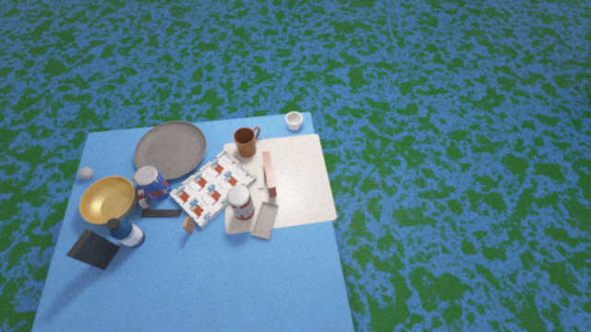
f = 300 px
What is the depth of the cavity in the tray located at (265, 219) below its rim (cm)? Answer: 0.8 centimeters
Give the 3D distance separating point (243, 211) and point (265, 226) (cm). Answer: 9.4 centimeters
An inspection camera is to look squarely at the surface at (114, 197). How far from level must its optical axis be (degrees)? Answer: 89°
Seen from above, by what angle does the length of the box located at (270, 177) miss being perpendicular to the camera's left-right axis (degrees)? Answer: 12°
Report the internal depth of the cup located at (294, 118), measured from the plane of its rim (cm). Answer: 4.3 centimeters
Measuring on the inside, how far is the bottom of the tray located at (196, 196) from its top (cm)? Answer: 1.8 centimeters
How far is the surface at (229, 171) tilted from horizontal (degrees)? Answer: 0°
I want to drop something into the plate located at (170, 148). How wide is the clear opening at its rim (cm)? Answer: 23.9 centimeters
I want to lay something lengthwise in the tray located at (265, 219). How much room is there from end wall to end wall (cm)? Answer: 10.5 centimeters
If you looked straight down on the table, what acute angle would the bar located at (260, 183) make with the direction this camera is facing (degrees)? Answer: 4°
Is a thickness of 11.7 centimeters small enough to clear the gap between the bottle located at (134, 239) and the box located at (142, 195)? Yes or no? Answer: no
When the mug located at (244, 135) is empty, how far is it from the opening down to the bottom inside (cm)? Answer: 8.4 centimeters
